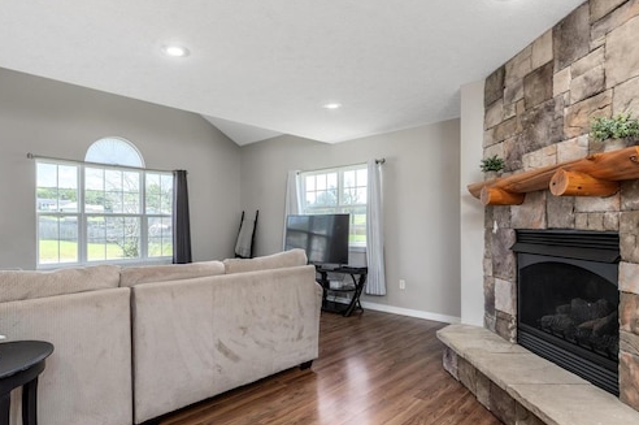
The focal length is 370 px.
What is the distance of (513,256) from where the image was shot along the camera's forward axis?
2.79 meters

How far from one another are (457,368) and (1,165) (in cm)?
543

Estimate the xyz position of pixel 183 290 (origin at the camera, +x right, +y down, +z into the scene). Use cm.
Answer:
(-83, 48, 219)

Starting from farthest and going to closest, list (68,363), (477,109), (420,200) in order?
(420,200)
(477,109)
(68,363)

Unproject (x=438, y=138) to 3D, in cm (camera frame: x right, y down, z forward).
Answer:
(139, -87, 453)

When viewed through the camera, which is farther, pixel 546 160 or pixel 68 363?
pixel 546 160

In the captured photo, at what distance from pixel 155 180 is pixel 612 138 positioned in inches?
224

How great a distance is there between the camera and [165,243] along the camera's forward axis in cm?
601

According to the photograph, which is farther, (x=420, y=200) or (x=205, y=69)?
(x=420, y=200)

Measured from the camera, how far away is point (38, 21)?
2.07 meters

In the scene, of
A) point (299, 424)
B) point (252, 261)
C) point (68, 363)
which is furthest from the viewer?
point (252, 261)

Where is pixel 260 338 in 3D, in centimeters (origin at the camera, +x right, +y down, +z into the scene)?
(-43, 90, 261)

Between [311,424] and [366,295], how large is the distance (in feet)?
10.1

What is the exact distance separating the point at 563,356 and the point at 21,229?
5.66 m

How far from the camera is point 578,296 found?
2317 millimetres

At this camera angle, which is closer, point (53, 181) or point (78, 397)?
point (78, 397)

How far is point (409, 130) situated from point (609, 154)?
313 cm

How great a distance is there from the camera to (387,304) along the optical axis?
4956mm

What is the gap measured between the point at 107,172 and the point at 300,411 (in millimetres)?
4636

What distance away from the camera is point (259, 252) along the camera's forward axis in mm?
6650

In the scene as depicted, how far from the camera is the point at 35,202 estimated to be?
179 inches

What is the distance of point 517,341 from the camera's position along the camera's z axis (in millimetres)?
2732

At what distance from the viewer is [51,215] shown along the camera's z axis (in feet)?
15.5
